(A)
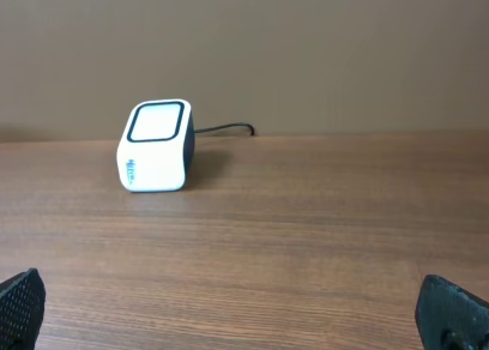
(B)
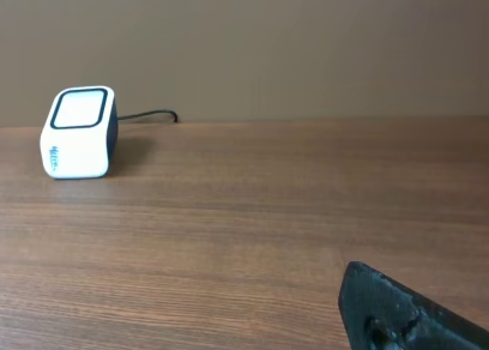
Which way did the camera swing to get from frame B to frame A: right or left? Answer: left
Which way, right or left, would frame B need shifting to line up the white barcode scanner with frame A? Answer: right
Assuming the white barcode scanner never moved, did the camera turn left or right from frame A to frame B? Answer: right
